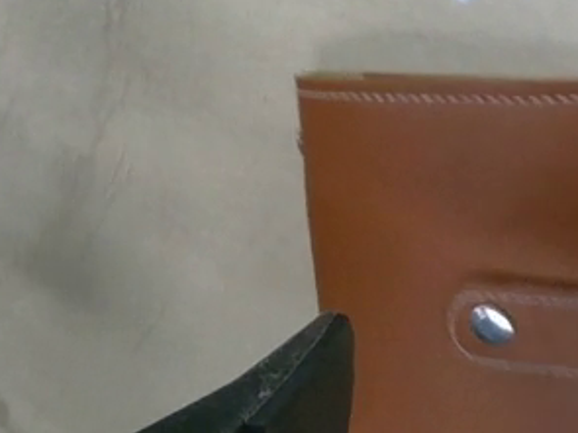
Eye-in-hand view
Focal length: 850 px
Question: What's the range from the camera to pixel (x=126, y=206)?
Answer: approx. 27.1 centimeters

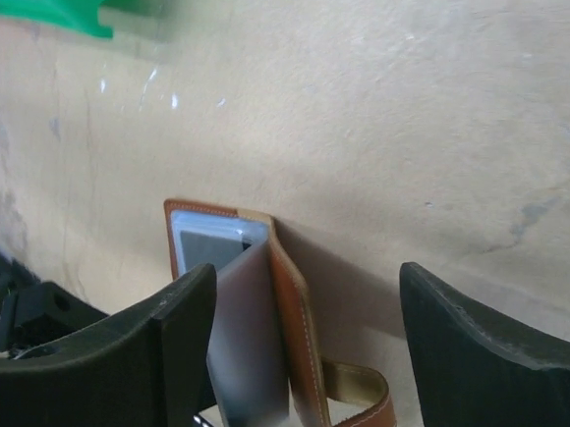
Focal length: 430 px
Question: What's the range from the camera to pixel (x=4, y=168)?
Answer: approx. 42.9 centimeters

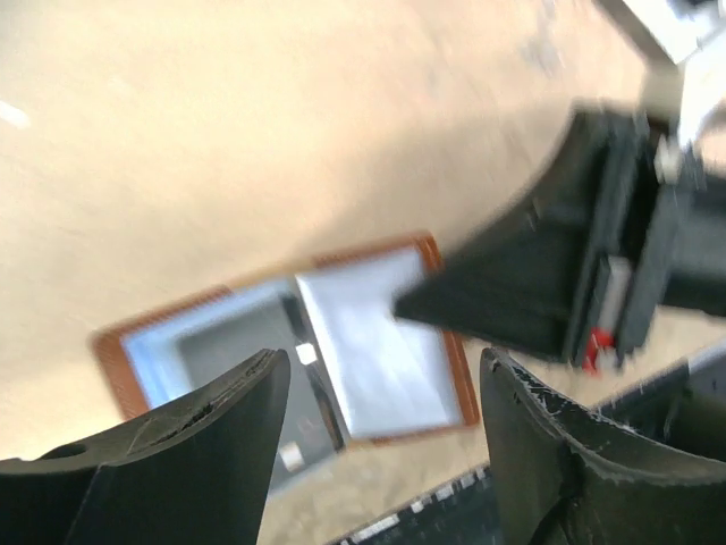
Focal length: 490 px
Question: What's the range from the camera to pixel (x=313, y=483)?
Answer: approx. 25.5 centimeters

